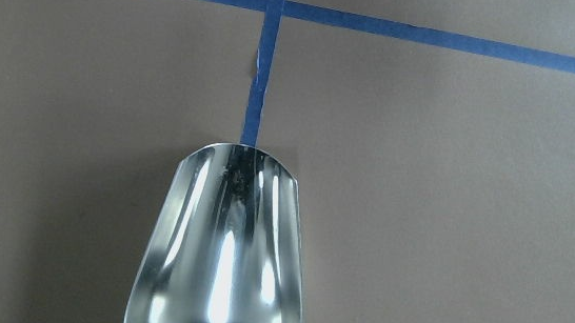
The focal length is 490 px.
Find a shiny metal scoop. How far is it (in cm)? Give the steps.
Position in the image: (217, 288)
Opposite edges: (146, 250), (299, 250)
Span in pixels = 299 - 146 = 153 px
Real span: about 9.0 cm
Depth = focal length * real span / span in pixels = 490 * 9.0 / 153 = 28.8 cm
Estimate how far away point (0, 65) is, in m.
0.298
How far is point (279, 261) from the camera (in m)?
0.290
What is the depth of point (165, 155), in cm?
30.4
